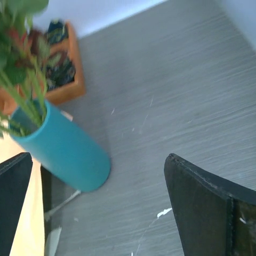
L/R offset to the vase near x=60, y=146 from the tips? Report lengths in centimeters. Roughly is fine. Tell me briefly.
Roughly 5 centimeters to the left for the vase near x=60, y=146.
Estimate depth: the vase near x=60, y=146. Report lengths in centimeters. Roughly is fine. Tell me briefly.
33 centimeters.
